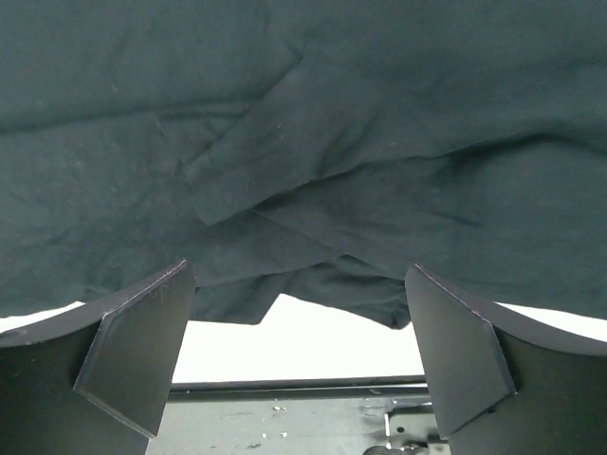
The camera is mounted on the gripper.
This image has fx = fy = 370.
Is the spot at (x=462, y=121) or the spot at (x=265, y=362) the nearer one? The spot at (x=462, y=121).
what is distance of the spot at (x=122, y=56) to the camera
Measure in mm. Approximately 259 millimeters.
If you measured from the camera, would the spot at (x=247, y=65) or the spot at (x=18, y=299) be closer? The spot at (x=247, y=65).
